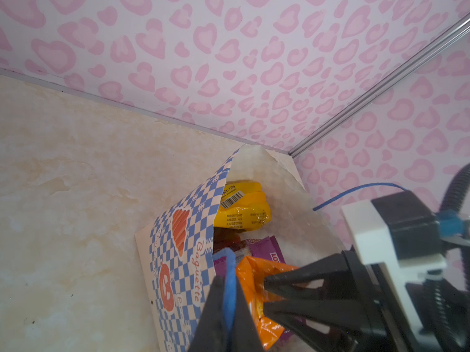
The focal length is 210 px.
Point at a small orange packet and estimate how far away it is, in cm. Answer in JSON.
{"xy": [253, 269], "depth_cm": 22.3}
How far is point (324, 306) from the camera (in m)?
0.168
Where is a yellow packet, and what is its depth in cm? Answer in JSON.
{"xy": [244, 209], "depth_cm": 32.2}
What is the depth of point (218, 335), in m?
0.062
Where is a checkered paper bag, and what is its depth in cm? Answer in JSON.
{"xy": [175, 241], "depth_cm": 23.8}
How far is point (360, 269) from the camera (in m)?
0.183
